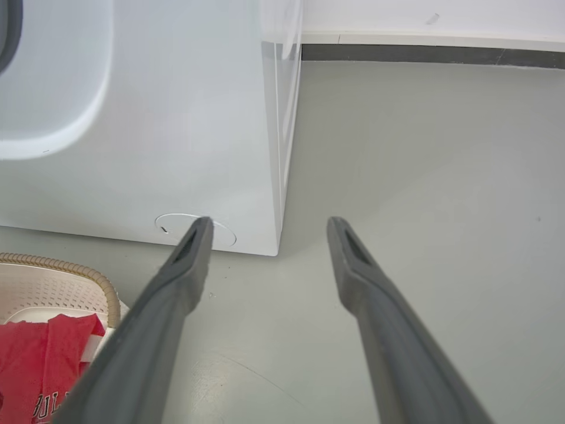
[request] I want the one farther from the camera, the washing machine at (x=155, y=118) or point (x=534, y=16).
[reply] Point (x=534, y=16)
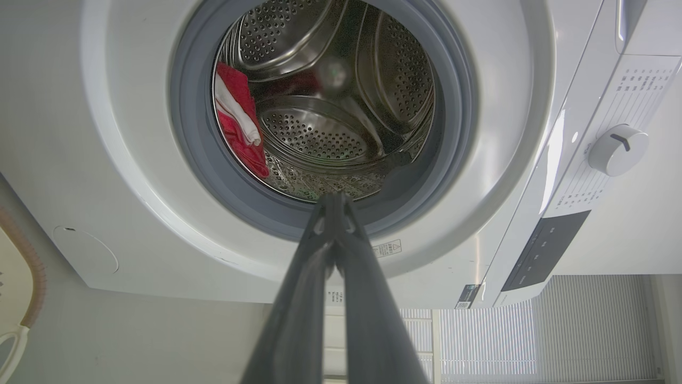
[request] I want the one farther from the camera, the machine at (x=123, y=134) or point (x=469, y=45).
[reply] The machine at (x=123, y=134)
